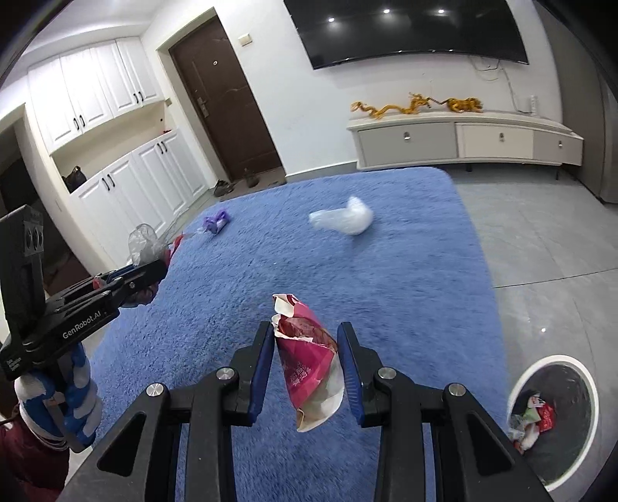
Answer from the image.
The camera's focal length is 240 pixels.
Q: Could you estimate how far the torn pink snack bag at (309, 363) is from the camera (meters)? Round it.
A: 0.10 m
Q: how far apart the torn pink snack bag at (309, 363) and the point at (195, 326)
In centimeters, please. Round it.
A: 22 cm
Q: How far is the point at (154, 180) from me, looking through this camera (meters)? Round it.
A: 1.77 m
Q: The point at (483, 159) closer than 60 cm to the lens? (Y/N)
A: N
